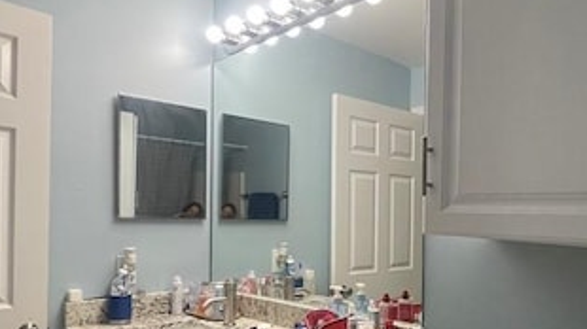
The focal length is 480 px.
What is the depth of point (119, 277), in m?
1.907
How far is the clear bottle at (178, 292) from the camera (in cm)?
202.7
